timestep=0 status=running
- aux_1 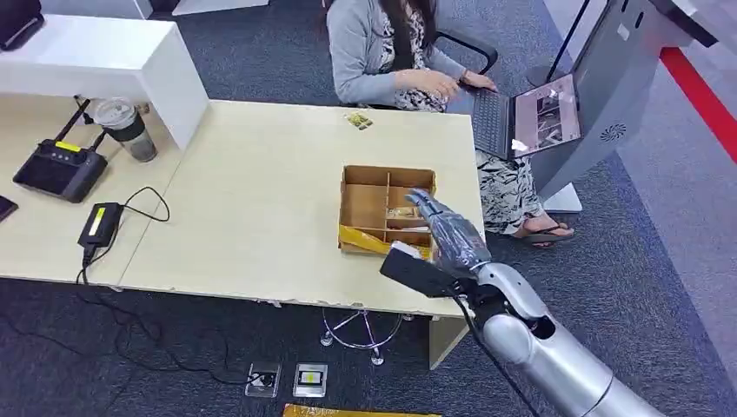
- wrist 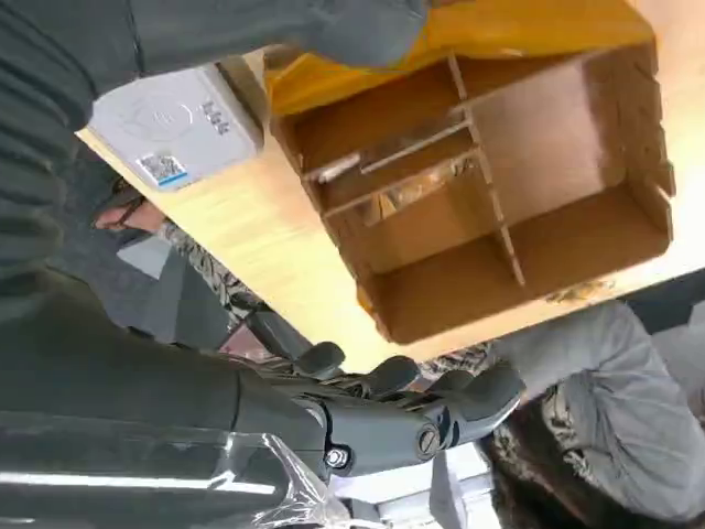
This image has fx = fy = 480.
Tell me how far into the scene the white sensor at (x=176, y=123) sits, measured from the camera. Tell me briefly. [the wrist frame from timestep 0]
About 29.1 cm from the camera.

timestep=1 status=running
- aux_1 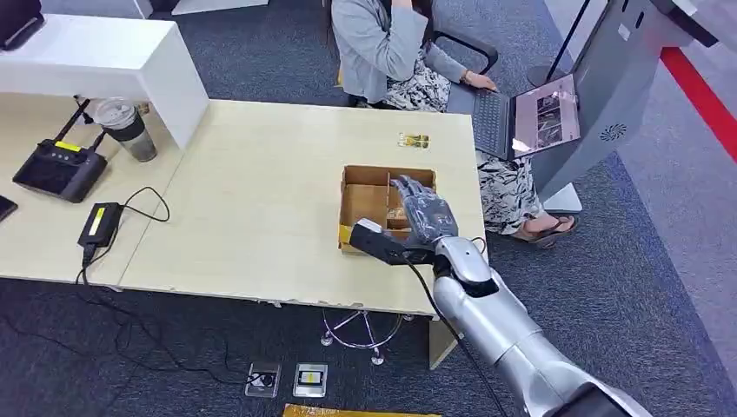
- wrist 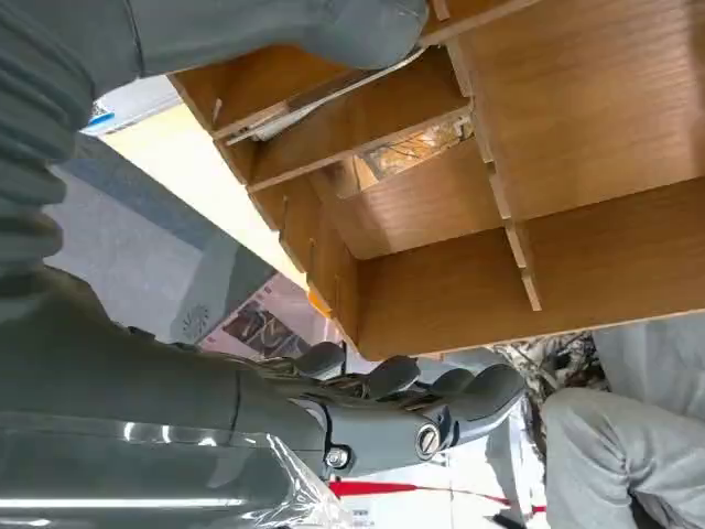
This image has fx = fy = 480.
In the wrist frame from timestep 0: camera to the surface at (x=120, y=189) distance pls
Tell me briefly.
It's roughly 122.6 cm from the lens.

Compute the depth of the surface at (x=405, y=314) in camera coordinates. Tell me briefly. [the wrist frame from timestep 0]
The camera is 33.7 cm from the surface at (x=405, y=314).

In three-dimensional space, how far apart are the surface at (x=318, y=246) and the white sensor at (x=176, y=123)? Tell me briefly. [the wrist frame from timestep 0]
I'd say 19.1 cm.

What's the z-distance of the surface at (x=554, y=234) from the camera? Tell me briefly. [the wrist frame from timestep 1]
Its depth is about 22.8 cm.

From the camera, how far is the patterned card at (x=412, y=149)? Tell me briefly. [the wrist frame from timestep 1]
That's 22.6 cm.

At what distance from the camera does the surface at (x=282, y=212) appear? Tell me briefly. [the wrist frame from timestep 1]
22.4 cm.

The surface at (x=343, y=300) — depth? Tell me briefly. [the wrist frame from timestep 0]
Roughly 53.5 cm.

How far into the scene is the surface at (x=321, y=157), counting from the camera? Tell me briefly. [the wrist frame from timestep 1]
Close to 18.9 cm.

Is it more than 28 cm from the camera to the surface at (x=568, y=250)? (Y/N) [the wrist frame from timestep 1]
N

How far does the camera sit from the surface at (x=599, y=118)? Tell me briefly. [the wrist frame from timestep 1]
It's 19.8 cm away.

